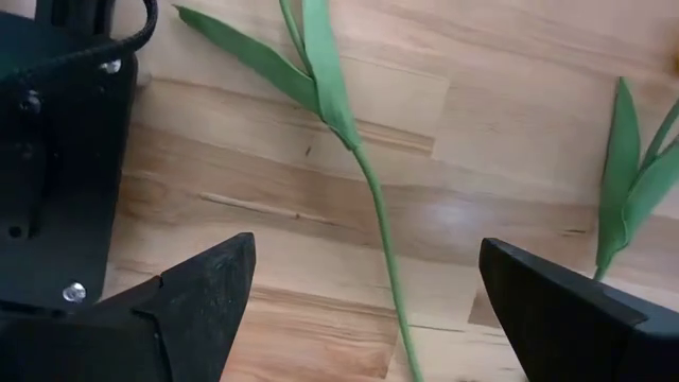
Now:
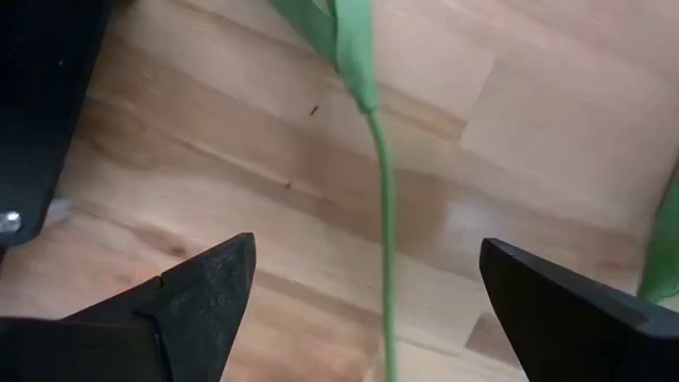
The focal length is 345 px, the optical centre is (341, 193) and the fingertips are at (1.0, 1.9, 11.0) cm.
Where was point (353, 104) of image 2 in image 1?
[340, 142]
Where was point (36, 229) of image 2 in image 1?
[98, 294]
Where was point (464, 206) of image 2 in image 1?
[444, 206]
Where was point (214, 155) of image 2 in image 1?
[231, 202]
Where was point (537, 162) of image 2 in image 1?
[498, 160]
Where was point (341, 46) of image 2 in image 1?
[322, 101]
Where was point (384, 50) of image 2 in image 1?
[355, 92]
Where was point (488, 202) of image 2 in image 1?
[464, 199]
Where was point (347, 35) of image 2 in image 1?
[326, 92]
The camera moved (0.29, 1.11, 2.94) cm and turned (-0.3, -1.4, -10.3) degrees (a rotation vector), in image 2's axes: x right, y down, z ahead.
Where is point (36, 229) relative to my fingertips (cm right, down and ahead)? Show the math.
Match in image 1: (98, 294)
Lens distortion: small
With the camera's turn undone = (98, 294) rotated by (0.3, 1.4, 10.3) degrees = (97, 247)
Shift in x = 97 - 36 = 61 px
Pixels from centre = 97 - 341 = -244 px
Depth = (focal length * move right - pixels from centre * move ahead) / shift = (345 * 0.29 - (-244) * 2.94) / 61 = (100.05 - (-717.36)) / 61 = 817.41 / 61 = 13.4 cm
Right of the camera ≈ -12.0 cm
Down from the camera ≈ 1.4 cm
From the fingertips = (right, down, depth) - fingertips = (-12.0, 1.4, 13.4) - (1.0, 1.9, 11.0) = (-13.0, -0.5, 2.4) cm
Would closing now pinch that exact spot? no
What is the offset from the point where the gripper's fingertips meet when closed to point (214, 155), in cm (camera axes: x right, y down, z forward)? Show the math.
Match in image 1: (231, 202)
Lens distortion: small
With the camera's turn undone = (231, 202) rotated by (0.3, 1.4, 10.3) degrees = (240, 181)
Shift in x = 240 - 214 = 26 px
Pixels from centre = 240 - 341 = -101 px
Depth = (focal length * move right - pixels from centre * move ahead) / shift = (345 * 0.29 - (-101) * 2.94) / 26 = (100.05 - (-296.94)) / 26 = 396.99 / 26 = 15.3 cm
Right of the camera = (x - centre x) * depth / focal length = (214 - 341) * 15.3 / 345 = -5.6 cm
Down from the camera = (y - centre y) * depth / focal length = (155 - 193) * 15.3 / 345 = -1.7 cm
From the fingertips = (right, down, depth) - fingertips = (-5.6, -1.7, 15.3) - (1.0, 1.9, 11.0) = (-6.6, -3.6, 4.3) cm
Would closing now pinch that exact spot? no
